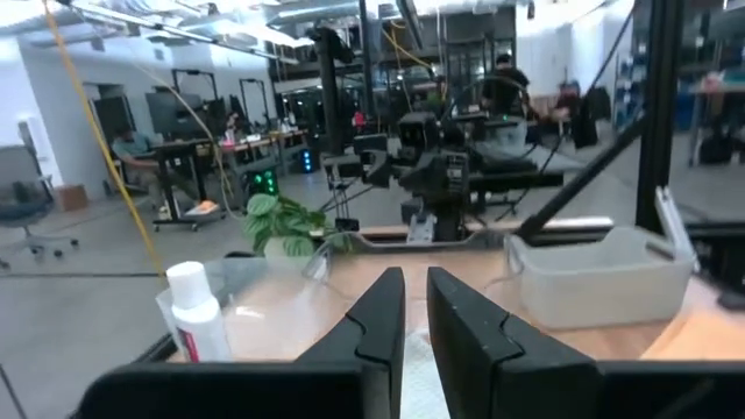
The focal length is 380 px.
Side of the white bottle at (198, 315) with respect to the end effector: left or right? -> Left.
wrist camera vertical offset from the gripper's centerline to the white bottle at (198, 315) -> Down by 111mm.
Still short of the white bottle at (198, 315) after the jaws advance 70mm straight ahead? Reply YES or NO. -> YES.
